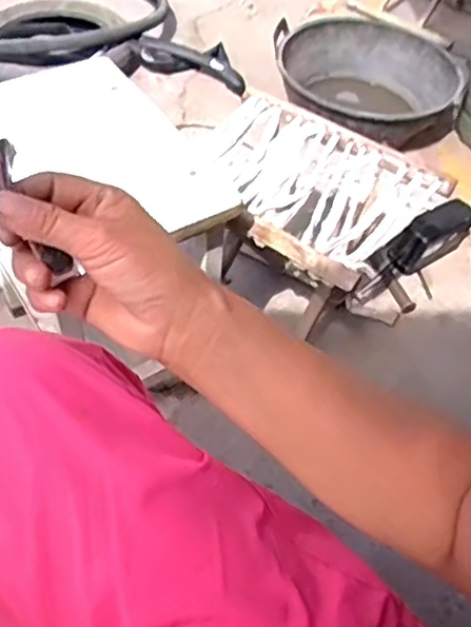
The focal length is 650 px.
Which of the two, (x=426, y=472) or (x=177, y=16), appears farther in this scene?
(x=177, y=16)

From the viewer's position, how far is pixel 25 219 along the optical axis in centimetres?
33.5

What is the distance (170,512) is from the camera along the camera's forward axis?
1.267 feet

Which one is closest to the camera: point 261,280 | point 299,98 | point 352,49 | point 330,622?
point 330,622

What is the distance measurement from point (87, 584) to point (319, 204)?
20.78 inches

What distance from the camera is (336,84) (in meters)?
1.444

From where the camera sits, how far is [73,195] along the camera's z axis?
0.361m

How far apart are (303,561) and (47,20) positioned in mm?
1449

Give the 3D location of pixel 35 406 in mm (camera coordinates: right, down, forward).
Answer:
(-114, 53, 365)

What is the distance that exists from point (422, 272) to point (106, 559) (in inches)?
34.83

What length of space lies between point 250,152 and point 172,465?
0.561 meters

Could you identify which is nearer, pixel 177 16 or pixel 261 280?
pixel 261 280

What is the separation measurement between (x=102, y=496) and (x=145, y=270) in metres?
0.138

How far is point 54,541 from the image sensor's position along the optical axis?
1.198 ft

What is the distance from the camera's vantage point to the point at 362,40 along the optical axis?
1.418 m

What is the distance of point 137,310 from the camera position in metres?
0.351

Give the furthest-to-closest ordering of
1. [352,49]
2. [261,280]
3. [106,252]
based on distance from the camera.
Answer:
[352,49], [261,280], [106,252]

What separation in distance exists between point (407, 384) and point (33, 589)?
2.333ft

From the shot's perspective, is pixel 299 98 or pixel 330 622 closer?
pixel 330 622

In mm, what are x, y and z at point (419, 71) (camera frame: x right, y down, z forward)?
(385, -507, 1374)

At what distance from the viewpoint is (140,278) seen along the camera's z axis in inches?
13.33

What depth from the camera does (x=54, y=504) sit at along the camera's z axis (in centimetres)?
36.5

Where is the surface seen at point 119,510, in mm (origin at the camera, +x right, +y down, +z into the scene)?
(-68, 116, 376)
